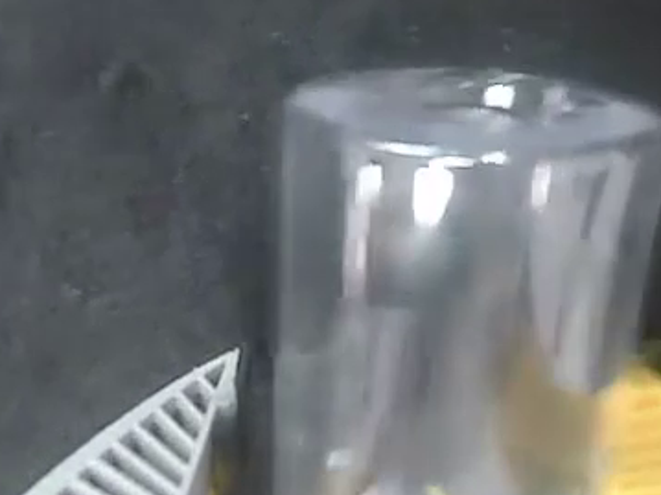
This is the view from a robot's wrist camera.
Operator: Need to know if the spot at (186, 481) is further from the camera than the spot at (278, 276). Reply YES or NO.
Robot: NO.
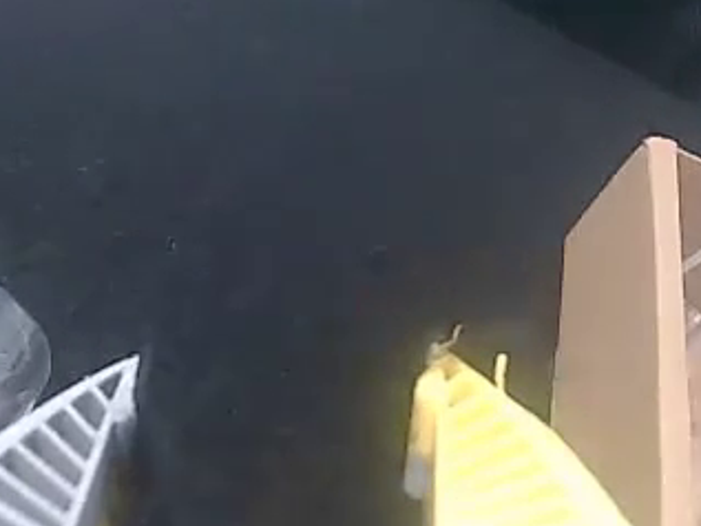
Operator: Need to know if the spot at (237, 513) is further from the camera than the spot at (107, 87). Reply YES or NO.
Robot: NO.
